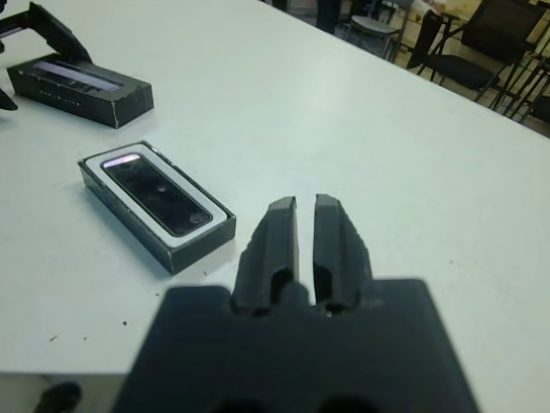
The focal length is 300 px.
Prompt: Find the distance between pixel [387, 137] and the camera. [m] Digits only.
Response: 0.357

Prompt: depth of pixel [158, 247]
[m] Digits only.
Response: 0.179

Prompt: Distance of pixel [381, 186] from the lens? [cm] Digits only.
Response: 28.3

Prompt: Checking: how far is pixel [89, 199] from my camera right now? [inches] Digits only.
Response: 8.6

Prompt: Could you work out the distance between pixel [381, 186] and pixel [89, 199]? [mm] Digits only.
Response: 240

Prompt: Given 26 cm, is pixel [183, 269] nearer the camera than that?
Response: yes

